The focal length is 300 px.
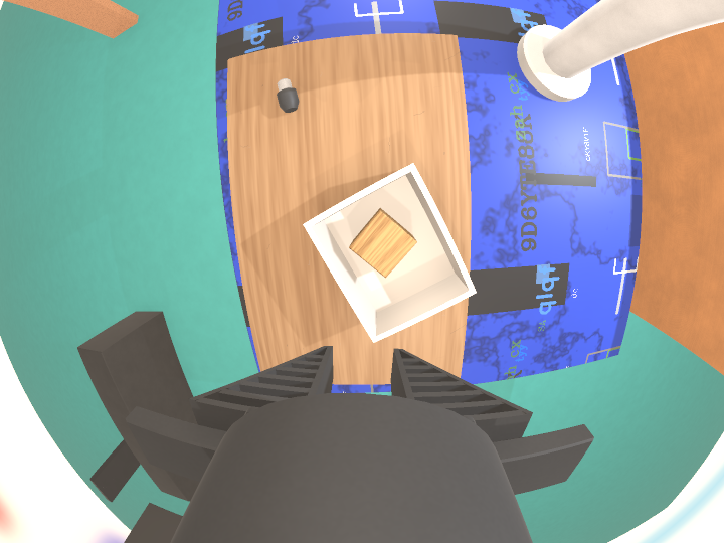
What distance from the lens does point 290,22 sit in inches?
9.11

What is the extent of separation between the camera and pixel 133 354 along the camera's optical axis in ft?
2.867

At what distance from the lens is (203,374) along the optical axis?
3.827 ft

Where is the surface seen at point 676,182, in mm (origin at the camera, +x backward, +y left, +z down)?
(-279, -532, -151)

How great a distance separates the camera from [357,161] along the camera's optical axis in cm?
27.1

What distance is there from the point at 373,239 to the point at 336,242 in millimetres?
55

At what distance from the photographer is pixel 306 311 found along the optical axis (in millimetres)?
316

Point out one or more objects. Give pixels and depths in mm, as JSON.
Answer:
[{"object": "plug", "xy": [287, 96], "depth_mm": 238}, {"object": "bin", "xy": [413, 277], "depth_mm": 295}, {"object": "block", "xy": [383, 242], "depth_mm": 246}]

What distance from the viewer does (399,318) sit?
0.265 meters

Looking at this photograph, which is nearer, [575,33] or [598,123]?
[575,33]

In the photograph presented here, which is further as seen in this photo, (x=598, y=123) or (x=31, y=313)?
(x=31, y=313)

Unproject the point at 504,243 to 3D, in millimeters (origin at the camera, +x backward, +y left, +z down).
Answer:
(-282, -148, -29)

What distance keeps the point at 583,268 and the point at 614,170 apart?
128 mm

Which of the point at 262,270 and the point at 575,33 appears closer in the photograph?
the point at 575,33

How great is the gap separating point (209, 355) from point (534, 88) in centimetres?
135.2

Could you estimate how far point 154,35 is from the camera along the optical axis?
761mm

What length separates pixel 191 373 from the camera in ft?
3.850

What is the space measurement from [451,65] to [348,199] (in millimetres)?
180
